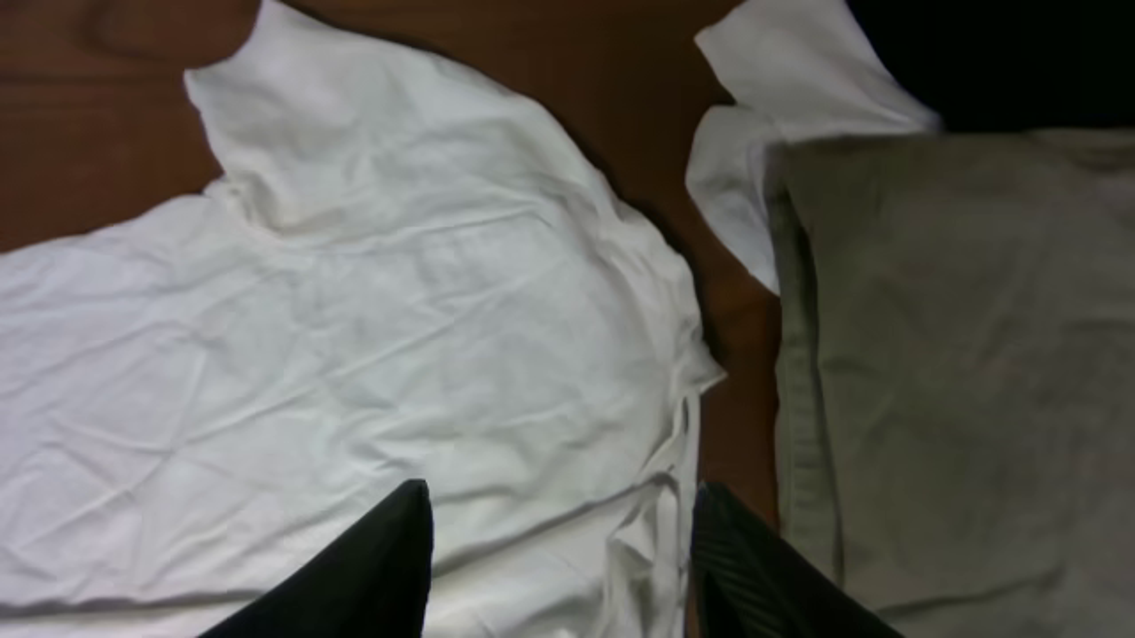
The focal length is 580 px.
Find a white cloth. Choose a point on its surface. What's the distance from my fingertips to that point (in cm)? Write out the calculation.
Where the fingertips would meet: at (560, 527), depth ~ 9.5 cm
White cloth: at (793, 61), depth ~ 30.6 cm
Forward = object depth - fingertip depth = 30.6 - 9.5 = 21.1 cm
Right of the fingertips ~ 12.4 cm
Down from the fingertips ~ -17.1 cm
Distance = sqrt(forward**2 + right**2 + down**2) = sqrt(21.1**2 + 12.4**2 + (-17.1)**2) = 29.9 cm
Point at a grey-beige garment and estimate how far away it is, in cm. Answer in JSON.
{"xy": [954, 238], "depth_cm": 24.5}
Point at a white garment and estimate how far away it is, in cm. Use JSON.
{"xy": [380, 318], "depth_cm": 32.0}
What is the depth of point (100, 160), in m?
0.343
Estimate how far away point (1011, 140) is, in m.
0.257
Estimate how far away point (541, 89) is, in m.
0.328
